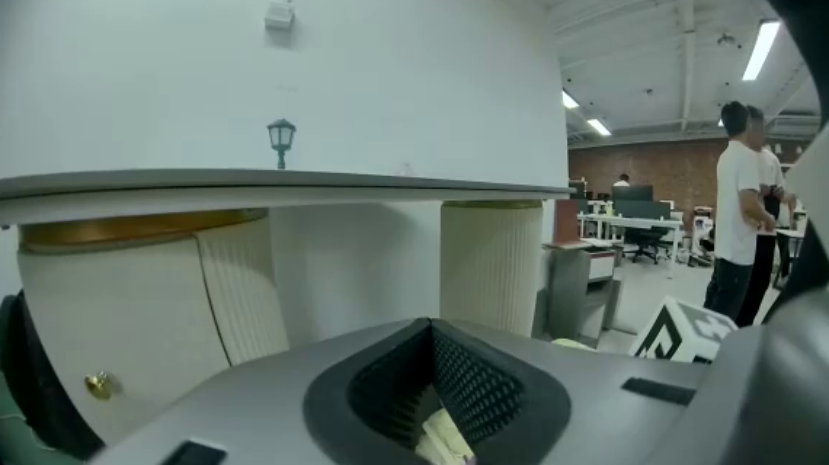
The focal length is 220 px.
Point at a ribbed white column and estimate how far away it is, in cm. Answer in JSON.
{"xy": [490, 243], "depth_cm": 47.9}
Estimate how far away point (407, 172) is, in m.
0.682
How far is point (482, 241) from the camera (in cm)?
48.3
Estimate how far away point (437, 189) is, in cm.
27.6
